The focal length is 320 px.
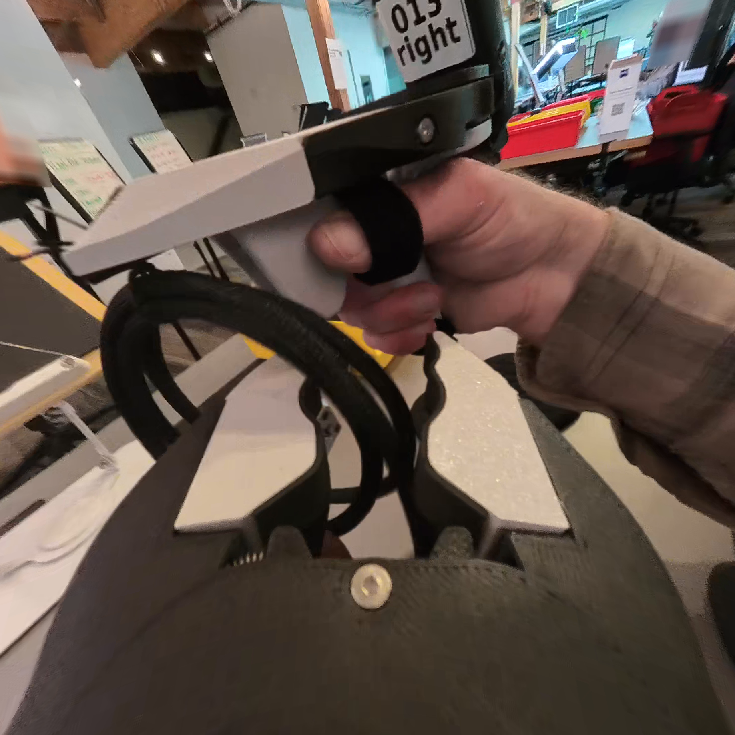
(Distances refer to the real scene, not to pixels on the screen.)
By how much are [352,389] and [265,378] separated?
1.15 inches

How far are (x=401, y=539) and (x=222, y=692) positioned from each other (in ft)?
0.902

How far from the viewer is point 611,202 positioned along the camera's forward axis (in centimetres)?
224.3

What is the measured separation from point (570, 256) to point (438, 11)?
0.114 m

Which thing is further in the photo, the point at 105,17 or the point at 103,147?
the point at 105,17

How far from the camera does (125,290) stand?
9.0cm

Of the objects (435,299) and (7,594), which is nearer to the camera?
(435,299)

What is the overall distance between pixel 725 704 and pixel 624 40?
703.5cm

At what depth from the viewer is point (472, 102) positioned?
10.0cm

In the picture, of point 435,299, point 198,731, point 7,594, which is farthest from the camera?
point 7,594

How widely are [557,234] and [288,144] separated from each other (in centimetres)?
12.2

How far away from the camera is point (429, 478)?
7.0cm

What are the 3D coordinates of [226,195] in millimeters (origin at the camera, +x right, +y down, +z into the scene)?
(-36, -44, 83)

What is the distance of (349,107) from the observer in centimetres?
394.9

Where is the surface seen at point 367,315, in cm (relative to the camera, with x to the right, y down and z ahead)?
(0.0, -2.5, 15.5)

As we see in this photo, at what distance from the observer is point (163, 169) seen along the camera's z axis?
139.7 centimetres

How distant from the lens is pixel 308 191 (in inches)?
3.52

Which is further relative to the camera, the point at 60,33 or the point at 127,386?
the point at 60,33

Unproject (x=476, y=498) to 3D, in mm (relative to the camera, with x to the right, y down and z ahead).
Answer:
(22, 26, 65)

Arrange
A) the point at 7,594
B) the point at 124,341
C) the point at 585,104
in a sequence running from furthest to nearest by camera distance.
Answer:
1. the point at 585,104
2. the point at 7,594
3. the point at 124,341

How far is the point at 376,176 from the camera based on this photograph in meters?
0.098

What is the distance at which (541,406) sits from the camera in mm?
340

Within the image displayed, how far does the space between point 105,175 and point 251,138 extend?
2.396 m
